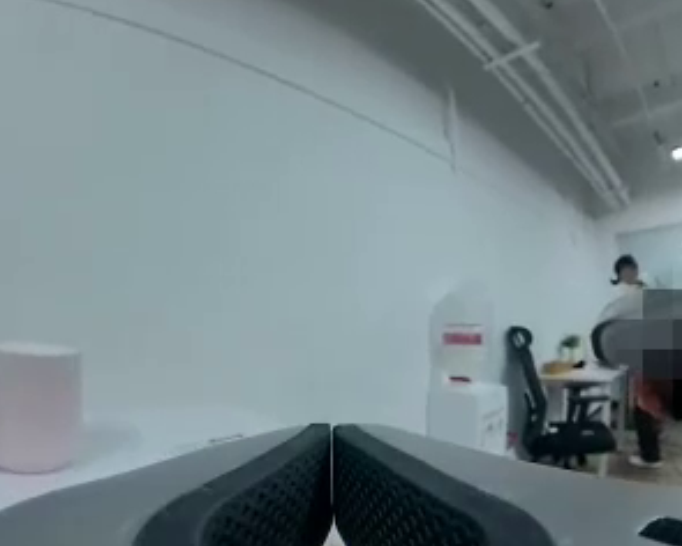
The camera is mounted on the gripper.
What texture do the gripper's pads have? They have a fine, bumpy grid-like texture.
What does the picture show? It shows a gripper's view of a white-walled room with a pale pink object on the left and office furniture in the background.
Find the depth of the spot at (338, 160). [centimetres] Just the number. 150.5
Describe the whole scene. A gripper with dark textured pads points toward a plain white wall, with a pale pink cylindrical object on a white surface at the left. On the right are a water dispenser, a black office chair, a desk and at least one person. Pipes run along the ceiling above.
